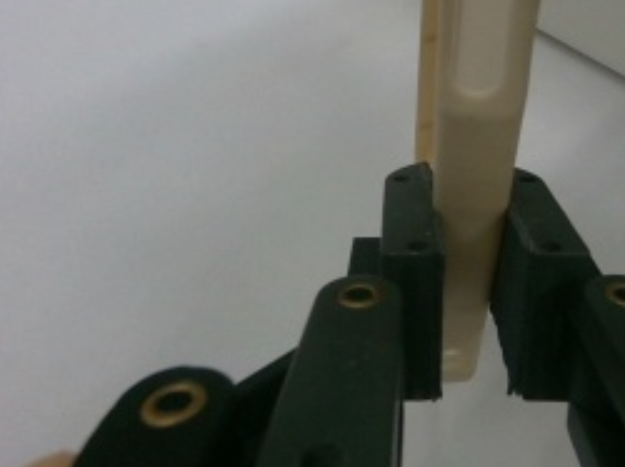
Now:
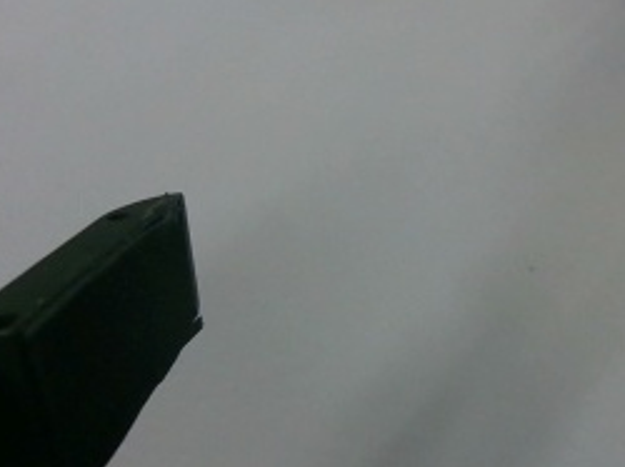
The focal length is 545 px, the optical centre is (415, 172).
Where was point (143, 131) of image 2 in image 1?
out of view
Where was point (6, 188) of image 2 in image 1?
out of view
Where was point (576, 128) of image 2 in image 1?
hidden
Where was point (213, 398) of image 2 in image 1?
out of view
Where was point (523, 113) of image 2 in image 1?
hidden
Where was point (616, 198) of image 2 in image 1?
[513, 422]
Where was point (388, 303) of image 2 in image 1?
out of view
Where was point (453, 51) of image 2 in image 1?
[344, 189]
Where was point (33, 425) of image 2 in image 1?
on the gripper
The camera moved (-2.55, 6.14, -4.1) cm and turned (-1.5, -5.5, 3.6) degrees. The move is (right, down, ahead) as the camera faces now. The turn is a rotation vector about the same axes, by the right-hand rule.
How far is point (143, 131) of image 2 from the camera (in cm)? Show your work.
Match in image 1: out of view, so can't triangulate
Depth ≈ 23.5 cm
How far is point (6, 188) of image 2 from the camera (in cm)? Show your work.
Match in image 1: out of view, so can't triangulate
Depth ≈ 21.6 cm
